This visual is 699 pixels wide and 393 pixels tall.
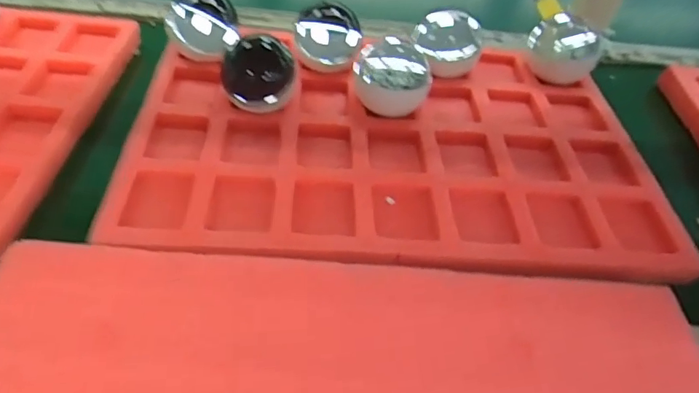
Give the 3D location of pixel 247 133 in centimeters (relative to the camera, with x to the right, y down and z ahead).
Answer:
(-9.8, -6.1, 47.3)

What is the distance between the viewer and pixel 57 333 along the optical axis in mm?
311

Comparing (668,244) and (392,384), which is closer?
(392,384)

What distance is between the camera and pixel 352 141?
0.48 meters

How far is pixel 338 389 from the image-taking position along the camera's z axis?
0.32 meters

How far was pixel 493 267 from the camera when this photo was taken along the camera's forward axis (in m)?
0.39

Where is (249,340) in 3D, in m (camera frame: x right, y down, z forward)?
(-0.069, 0.099, 0.338)

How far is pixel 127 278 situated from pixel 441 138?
324 mm

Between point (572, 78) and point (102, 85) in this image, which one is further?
point (572, 78)

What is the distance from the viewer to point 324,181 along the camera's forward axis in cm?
44.2

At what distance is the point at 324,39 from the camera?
0.50m

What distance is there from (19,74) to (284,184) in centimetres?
31.4

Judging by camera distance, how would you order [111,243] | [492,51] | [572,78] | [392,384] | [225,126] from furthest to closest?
[492,51] → [572,78] → [225,126] → [111,243] → [392,384]

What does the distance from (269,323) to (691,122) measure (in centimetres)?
53.3

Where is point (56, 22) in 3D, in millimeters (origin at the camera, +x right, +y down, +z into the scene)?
(-346, -205, 572)

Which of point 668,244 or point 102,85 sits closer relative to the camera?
point 668,244

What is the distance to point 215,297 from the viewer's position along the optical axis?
1.149ft

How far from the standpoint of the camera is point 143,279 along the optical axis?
0.35 metres

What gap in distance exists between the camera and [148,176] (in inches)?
16.45

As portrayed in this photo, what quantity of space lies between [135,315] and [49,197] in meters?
0.18

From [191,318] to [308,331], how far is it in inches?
3.21

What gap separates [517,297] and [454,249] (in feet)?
0.19

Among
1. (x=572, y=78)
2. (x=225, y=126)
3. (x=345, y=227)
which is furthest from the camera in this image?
(x=572, y=78)
